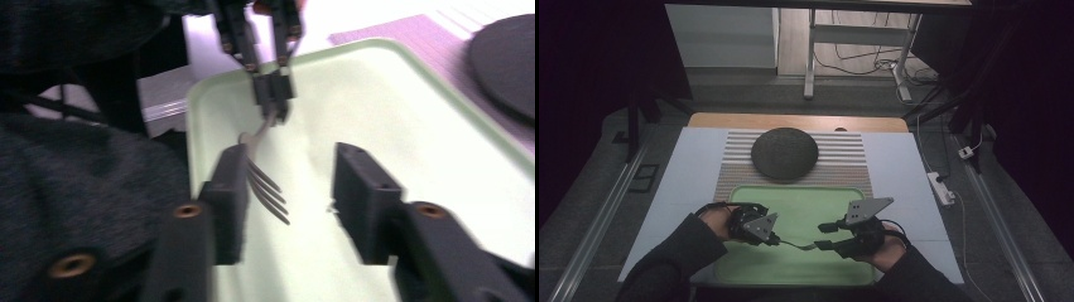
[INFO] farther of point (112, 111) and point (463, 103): Point (112, 111)
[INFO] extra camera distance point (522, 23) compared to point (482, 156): 83 millimeters
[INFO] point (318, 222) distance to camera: 215 millimeters
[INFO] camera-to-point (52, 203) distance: 217 millimeters
